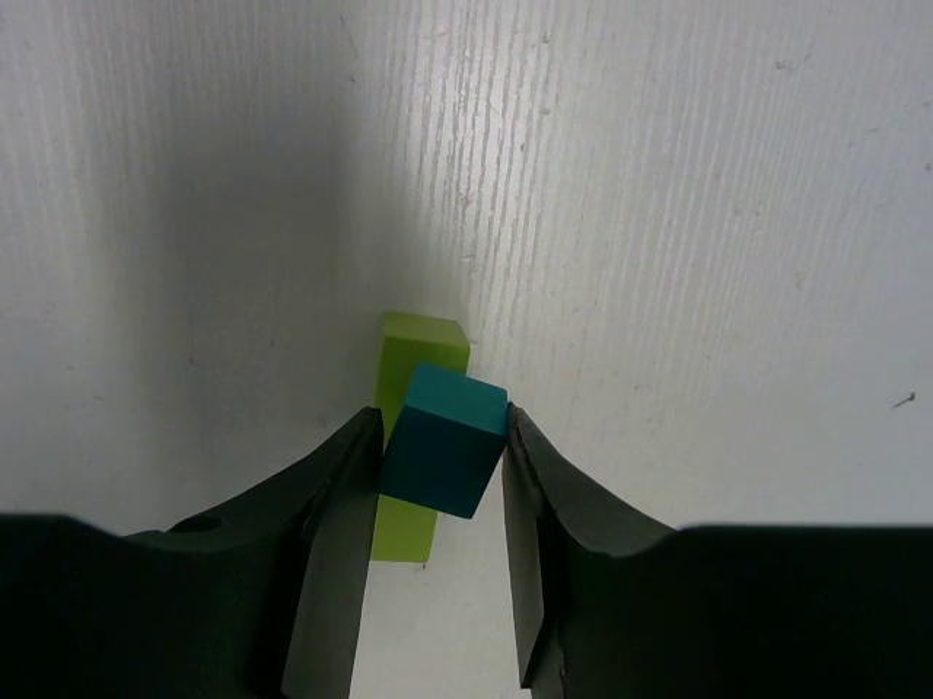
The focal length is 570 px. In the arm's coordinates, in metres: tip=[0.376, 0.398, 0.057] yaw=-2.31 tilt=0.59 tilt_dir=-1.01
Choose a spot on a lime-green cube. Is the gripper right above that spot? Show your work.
Lime-green cube: pixel (413, 338)
Spot straight below the gripper: (442, 421)
Error right in the picture ≈ -0.006 m
Error up in the picture ≈ 0.017 m
Picture right, in the arm's axes = (cos(yaw), sin(yaw)) = (cos(-2.31), sin(-2.31)) = (-0.674, -0.739)
Picture up, in the arm's axes = (-sin(yaw), cos(yaw)) = (0.739, -0.674)
Move = error right · picture right + error up · picture up = -0.006 · (-0.674, -0.739) + 0.017 · (0.739, -0.674) = (0.017, -0.007) m
Goal = tip + move = (0.376, 0.398) + (0.017, -0.007) = (0.393, 0.391) m
Distance to move = √(0.017² + (-0.007)²) = 0.018 m
Lined up (within 0.02 m)? 0.018 < 0.02, so yes
